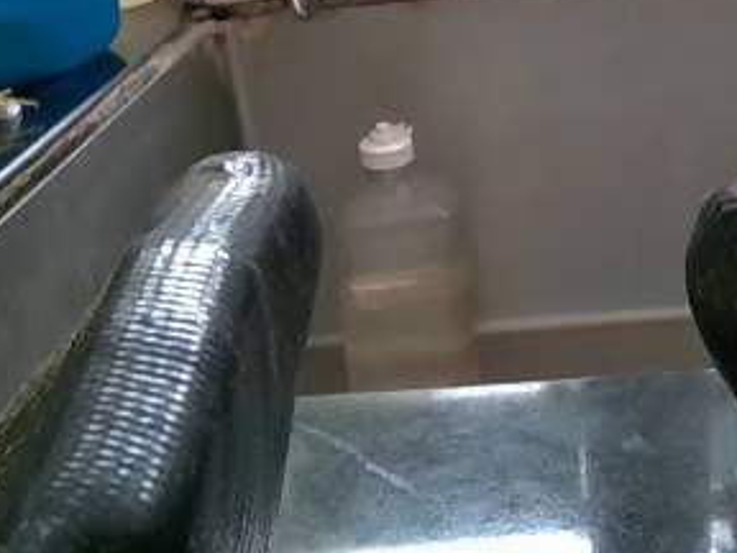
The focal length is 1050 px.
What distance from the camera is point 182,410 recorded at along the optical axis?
0.063 meters

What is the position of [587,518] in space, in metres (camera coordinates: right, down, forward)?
(0.033, 0.035, 0.156)

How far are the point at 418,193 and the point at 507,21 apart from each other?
0.357 feet

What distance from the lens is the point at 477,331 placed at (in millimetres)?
645

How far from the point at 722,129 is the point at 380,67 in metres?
0.200

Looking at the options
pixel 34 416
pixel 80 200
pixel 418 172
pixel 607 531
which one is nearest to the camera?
pixel 34 416

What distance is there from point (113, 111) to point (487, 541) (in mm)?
325

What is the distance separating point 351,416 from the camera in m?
0.190

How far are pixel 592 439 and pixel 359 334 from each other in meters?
0.407

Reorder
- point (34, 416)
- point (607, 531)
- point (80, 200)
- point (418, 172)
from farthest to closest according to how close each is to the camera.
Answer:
point (418, 172), point (80, 200), point (607, 531), point (34, 416)

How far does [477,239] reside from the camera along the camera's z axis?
24.52 inches

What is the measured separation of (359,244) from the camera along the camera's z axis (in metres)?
0.558

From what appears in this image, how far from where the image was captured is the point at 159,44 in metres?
0.503

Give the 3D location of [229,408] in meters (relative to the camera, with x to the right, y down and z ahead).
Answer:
(-0.009, 0.008, 0.067)

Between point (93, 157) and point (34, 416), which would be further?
point (93, 157)

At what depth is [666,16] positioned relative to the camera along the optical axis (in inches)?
21.48

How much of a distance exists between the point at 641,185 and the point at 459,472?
0.456 meters

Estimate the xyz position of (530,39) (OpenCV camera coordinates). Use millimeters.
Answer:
(91, -132, 561)

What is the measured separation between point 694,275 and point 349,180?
46.3 centimetres

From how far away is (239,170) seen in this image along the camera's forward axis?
9.6 cm

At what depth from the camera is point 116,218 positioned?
42.4cm

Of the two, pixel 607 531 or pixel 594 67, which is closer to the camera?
pixel 607 531
